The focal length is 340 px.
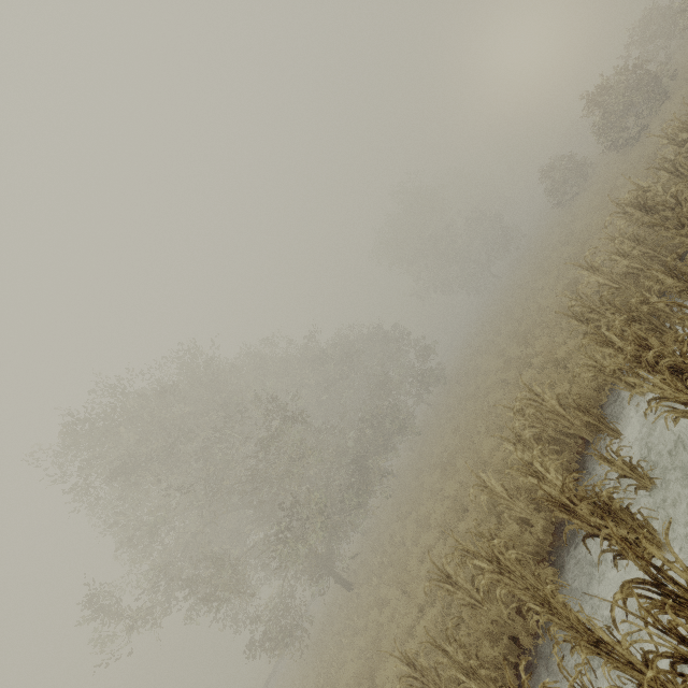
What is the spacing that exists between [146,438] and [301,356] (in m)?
13.3

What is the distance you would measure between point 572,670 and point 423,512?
10.2 meters

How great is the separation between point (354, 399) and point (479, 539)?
22495 mm

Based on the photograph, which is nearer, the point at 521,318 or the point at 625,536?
the point at 625,536

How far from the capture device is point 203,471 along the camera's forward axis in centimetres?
1659

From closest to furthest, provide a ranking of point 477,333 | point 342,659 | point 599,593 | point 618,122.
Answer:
1. point 599,593
2. point 342,659
3. point 618,122
4. point 477,333

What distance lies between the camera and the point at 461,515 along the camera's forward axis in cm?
1055

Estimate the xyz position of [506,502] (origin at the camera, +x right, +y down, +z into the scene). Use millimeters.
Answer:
(3471, 3380, 7332)

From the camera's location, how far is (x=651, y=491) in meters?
5.50

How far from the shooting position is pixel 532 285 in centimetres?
2217

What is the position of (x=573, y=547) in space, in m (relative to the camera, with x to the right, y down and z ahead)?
(4.11, 3.65, 6.16)

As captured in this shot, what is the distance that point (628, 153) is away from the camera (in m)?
18.5

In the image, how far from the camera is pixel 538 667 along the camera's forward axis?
17.6ft

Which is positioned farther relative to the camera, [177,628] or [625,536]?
[177,628]

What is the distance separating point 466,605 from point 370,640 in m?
7.30

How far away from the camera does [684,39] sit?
20688 millimetres

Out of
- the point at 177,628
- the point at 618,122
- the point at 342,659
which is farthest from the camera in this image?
the point at 177,628

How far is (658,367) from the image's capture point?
201 inches

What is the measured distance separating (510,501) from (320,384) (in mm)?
19853

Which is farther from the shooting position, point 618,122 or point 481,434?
point 618,122

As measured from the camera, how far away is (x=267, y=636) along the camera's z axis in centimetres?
1855

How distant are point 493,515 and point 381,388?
19.2m
